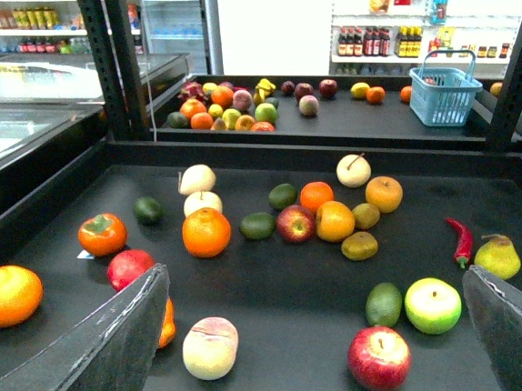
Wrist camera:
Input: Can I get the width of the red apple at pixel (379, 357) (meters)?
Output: About 0.08 m.
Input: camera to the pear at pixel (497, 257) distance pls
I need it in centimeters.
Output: I'd estimate 67 cm.
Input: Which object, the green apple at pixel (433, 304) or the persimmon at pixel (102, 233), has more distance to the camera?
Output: The persimmon lies farther out.
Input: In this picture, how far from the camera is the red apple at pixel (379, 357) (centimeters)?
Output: 48 cm from the camera.
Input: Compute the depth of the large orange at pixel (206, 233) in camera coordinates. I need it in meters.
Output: Its depth is about 0.69 m.
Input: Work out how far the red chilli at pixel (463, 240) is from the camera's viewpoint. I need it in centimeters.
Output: 76 cm from the camera.
